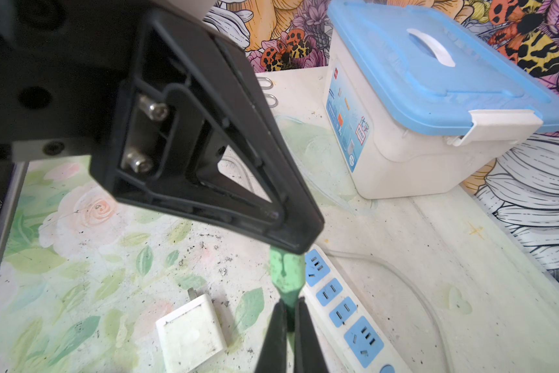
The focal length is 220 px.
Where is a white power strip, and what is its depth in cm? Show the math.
Position in the image: (367, 353)
Opposite edges: (325, 335), (364, 306)
Span in pixels = √((364 - 325)² + (335 - 306)²) = 49 px
True span ≈ 5.5 cm
Distance from the camera = focal length × true span / span in pixels = 220 × 5.5 / 49 = 24.7 cm
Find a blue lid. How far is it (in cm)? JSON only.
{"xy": [429, 92], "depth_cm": 25.7}
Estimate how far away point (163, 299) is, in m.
0.26
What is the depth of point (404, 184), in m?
0.36
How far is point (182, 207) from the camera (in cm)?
8.7
